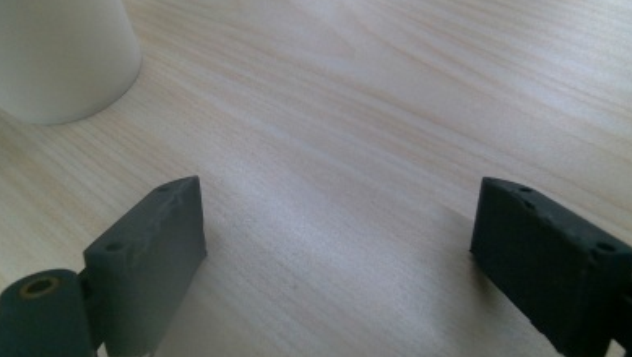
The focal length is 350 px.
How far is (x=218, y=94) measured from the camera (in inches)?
5.29

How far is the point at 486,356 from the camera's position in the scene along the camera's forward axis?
0.308ft

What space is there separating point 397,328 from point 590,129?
0.10 meters

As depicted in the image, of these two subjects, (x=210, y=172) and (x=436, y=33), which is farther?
(x=436, y=33)

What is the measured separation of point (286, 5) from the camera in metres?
0.16

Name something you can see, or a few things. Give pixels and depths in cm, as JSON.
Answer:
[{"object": "cup", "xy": [46, 47], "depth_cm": 10.3}]

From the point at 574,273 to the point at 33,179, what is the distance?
15.0 cm

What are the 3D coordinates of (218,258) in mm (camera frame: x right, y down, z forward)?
(-29, 24, 104)

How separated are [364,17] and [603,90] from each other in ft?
0.33

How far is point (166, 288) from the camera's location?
71 mm

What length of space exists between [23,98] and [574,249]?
0.509ft

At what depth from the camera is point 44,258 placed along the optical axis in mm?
102

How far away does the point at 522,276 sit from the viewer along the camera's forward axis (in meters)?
0.08

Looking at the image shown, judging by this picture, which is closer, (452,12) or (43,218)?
(43,218)

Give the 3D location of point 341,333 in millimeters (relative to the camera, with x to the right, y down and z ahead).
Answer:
(7, 42, 95)

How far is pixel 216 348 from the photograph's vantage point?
93 millimetres

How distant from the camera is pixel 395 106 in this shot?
133 mm
